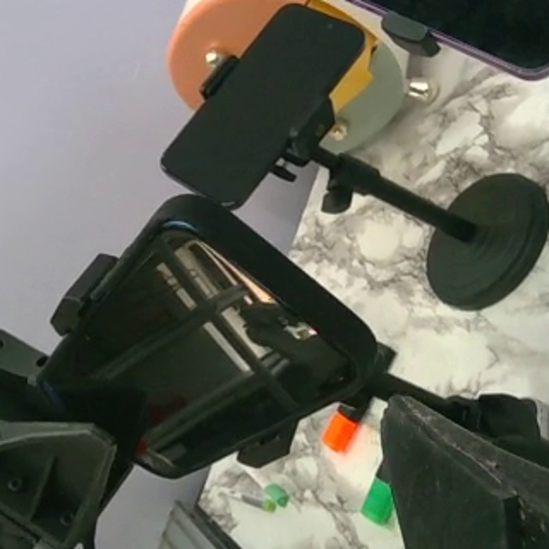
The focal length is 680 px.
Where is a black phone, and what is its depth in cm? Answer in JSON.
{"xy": [215, 337], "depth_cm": 21.1}
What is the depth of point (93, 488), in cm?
28.2
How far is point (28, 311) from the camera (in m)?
0.821
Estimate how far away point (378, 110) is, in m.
0.687
